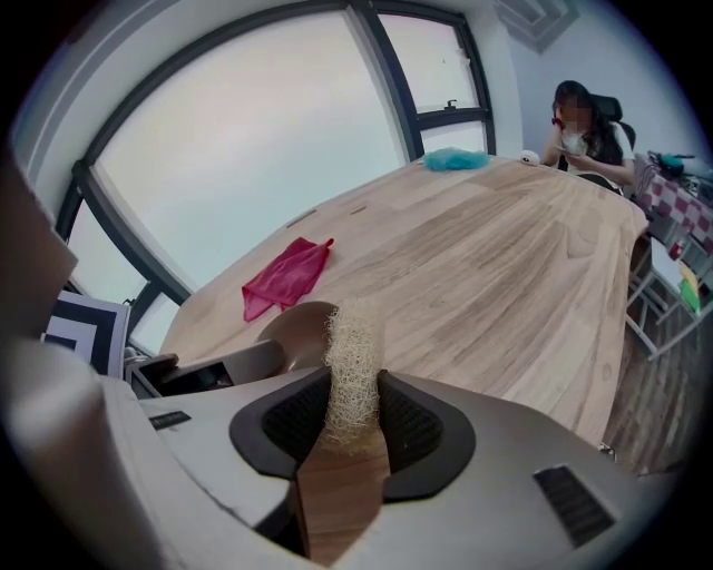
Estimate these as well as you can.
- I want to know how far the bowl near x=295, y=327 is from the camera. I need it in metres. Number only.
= 0.14
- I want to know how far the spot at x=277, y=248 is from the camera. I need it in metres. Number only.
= 0.42
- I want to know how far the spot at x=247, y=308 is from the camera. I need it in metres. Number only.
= 0.27
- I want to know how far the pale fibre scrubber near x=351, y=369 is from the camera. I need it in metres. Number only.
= 0.10
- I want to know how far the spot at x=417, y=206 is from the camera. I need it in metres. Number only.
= 0.30
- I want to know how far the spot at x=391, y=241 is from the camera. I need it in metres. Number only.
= 0.25
